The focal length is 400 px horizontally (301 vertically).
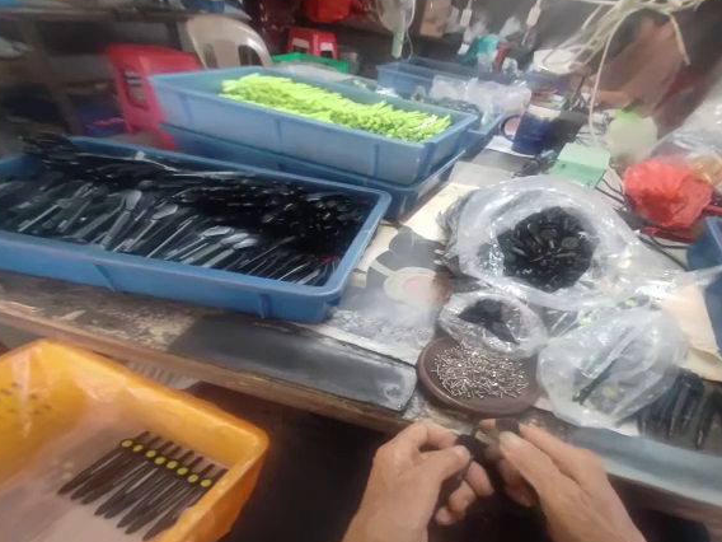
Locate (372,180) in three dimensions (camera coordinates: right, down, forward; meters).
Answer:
(0.019, -0.168, 0.604)

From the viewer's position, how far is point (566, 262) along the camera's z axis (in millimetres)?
483

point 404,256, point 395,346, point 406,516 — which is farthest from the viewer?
point 404,256

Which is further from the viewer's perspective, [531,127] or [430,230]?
[531,127]

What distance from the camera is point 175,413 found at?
0.473 metres

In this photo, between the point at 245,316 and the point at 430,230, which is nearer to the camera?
the point at 245,316

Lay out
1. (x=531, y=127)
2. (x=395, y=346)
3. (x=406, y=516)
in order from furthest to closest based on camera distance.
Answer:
(x=531, y=127)
(x=395, y=346)
(x=406, y=516)

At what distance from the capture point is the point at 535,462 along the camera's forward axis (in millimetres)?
212

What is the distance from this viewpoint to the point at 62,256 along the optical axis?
1.297ft

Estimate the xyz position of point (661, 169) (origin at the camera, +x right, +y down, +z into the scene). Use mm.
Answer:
(652, -294, 856)

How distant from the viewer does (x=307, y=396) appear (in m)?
0.339

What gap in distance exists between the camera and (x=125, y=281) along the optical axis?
0.411 m

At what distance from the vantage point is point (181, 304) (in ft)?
1.410

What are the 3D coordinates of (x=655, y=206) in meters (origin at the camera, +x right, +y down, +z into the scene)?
(0.625, -0.182, 0.822)

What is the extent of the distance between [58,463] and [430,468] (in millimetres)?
659

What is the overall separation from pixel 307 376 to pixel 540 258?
0.339m

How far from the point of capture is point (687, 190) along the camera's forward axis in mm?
814

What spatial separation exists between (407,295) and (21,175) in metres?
0.461

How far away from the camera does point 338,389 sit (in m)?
0.326

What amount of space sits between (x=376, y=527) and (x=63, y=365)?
1.694ft

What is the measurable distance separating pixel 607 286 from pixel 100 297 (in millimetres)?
528

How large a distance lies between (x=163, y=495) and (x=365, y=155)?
0.695 m

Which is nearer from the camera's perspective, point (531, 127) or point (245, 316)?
point (245, 316)
